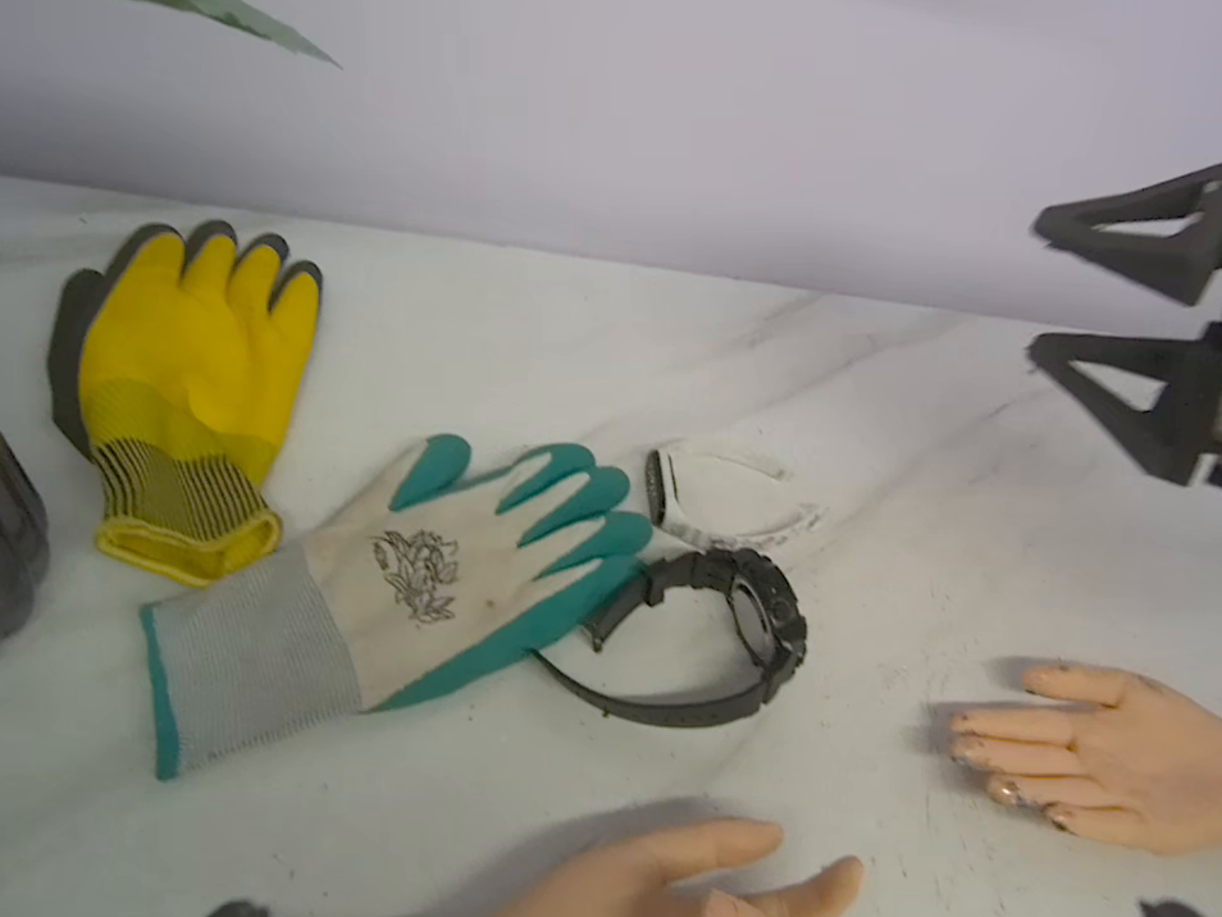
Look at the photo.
> Am I right that the teal glove at (446, 574) is wider than 70 millimeters? True or false?
True.
> What size is the teal glove at (446, 574) along its longest edge?
217 millimeters.
> Straight-line distance, the yellow glove at (182, 338) to the black watch at (737, 574)?
285 millimeters.
